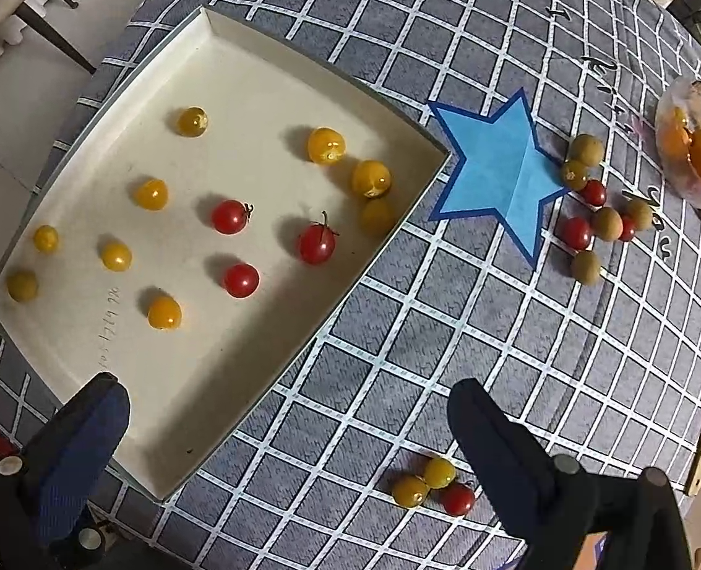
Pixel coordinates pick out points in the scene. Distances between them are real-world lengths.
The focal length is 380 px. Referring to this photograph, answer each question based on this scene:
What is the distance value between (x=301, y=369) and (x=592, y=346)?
0.224 metres

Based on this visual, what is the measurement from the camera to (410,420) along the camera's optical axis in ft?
0.803

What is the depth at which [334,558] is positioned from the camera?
9.34 inches

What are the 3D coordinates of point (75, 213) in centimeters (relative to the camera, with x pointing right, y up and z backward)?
(-20.6, 5.4, -23.0)

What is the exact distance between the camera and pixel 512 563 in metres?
0.244

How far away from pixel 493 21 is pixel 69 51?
98.5cm

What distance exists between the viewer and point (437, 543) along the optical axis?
0.241 meters

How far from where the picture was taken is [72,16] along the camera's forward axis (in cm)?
77.1

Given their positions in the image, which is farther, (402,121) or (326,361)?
(326,361)

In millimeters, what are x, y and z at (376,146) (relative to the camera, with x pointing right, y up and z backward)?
(20, 93, -247)

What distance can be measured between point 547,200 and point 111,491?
40.5 centimetres

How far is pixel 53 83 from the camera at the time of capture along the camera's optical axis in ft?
2.507

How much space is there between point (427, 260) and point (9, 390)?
1.181 ft

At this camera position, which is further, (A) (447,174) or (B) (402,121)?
(A) (447,174)

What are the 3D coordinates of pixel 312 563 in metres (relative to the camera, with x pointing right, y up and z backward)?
(-0.019, -0.215, -0.236)

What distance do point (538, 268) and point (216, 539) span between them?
312 mm

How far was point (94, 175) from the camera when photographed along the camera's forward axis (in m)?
0.232

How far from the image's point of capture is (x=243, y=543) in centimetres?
23.3

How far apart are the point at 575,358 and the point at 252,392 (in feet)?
0.781

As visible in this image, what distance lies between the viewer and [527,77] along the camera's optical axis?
0.845 ft

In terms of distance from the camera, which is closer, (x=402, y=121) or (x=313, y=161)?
(x=402, y=121)
